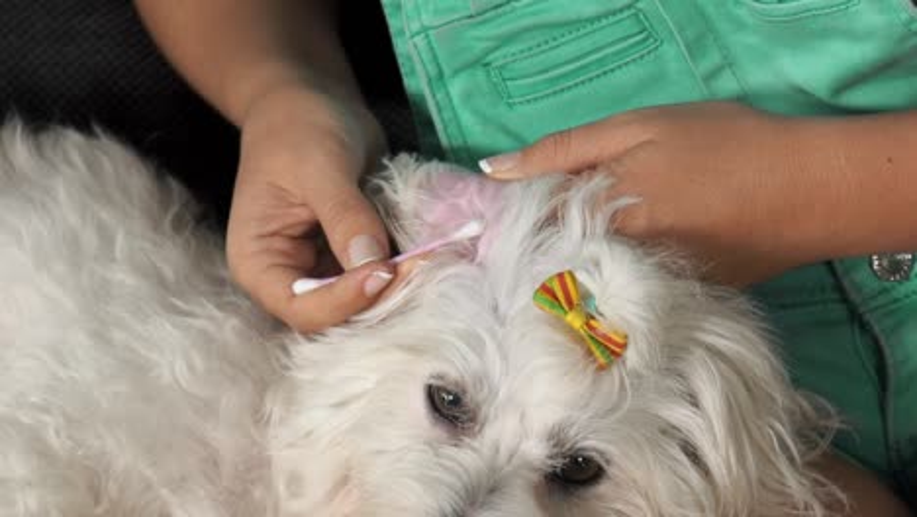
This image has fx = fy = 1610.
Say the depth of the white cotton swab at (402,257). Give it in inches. The white cotton swab at (402,257) sits about 24in away.
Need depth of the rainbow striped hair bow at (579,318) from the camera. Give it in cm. 56cm or so.
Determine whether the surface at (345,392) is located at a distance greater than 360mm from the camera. Yes.
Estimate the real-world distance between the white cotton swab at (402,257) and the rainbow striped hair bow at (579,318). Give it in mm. Close to 82mm.
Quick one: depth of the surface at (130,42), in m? 0.76m or so.
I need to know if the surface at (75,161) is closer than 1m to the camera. Yes.
